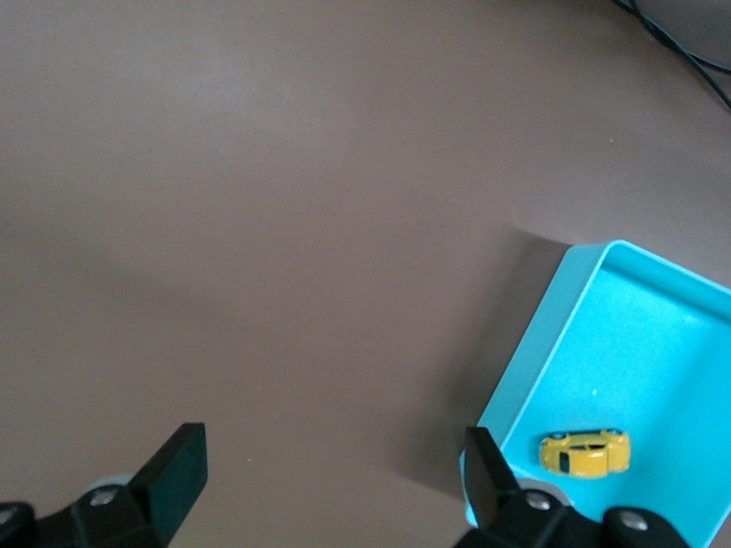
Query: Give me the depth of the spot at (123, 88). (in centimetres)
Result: About 50.1 cm.
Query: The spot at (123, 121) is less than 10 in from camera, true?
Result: nope
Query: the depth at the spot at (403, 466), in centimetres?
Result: I'd estimate 54.9 cm.
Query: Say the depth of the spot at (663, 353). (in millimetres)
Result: About 526 mm from the camera.
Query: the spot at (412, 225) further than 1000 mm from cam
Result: nope
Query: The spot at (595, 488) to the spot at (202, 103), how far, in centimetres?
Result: They're about 66.4 cm apart.
